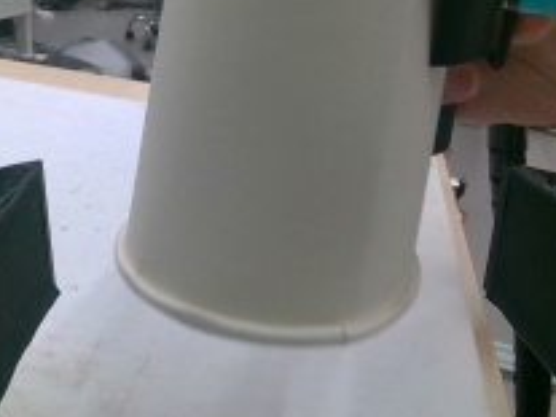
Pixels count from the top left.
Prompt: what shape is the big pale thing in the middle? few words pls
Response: tapered cylinder, wider at the bottom

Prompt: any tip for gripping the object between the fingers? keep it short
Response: squeeze gently, thin walls could crush

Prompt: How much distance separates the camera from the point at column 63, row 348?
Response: 24.3 centimeters

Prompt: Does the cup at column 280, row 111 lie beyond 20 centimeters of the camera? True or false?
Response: false

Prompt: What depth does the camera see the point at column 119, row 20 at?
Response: 348.3 centimeters

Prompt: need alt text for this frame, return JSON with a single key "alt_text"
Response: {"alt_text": "Close-up of an upside-down white paper cup over a white work surface, with dark gripper fingers on both sides and a hand at the upper right"}

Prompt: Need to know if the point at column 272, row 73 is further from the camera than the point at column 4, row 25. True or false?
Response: false

